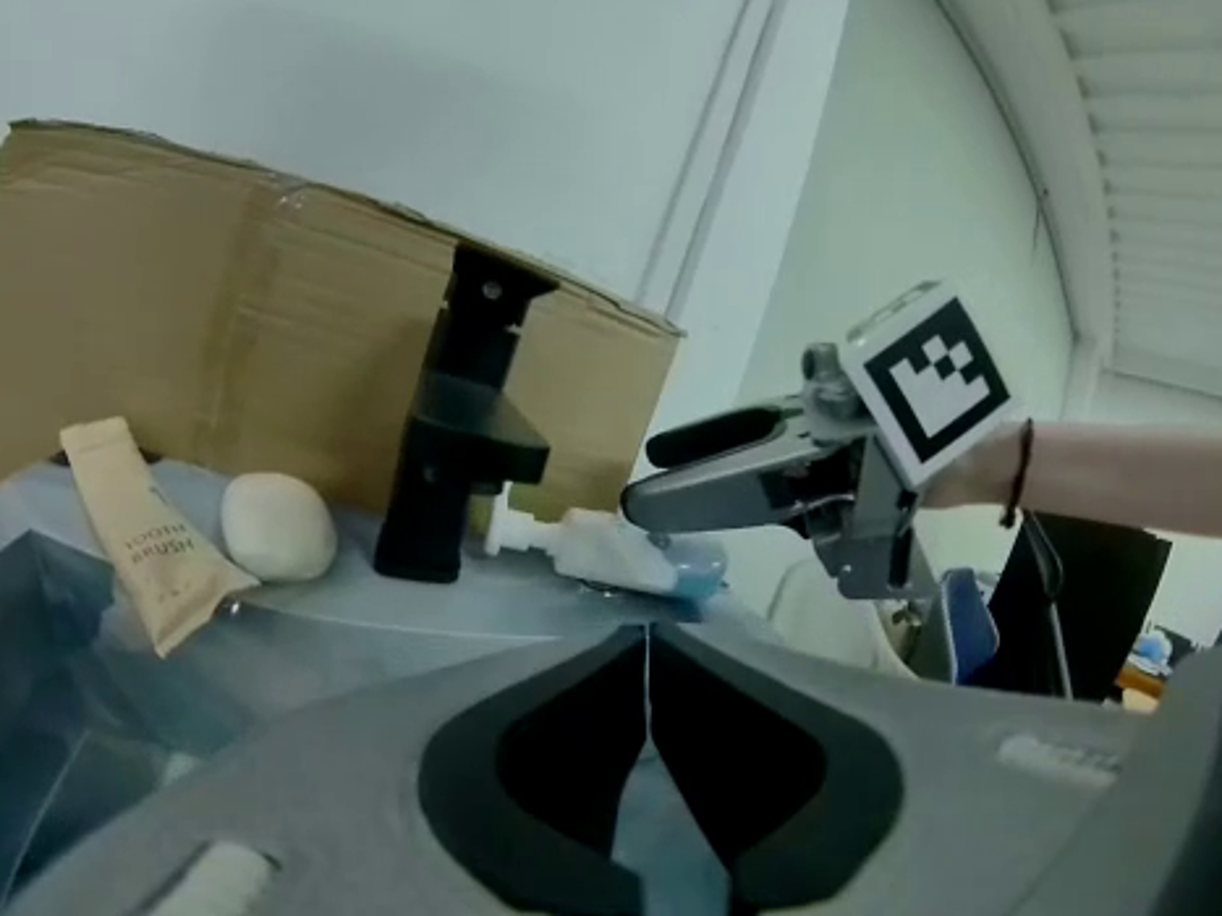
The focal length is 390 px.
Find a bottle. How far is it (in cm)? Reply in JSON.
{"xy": [592, 545], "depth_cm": 24.4}
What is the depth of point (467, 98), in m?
0.233
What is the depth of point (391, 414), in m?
0.232
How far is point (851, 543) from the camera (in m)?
0.185
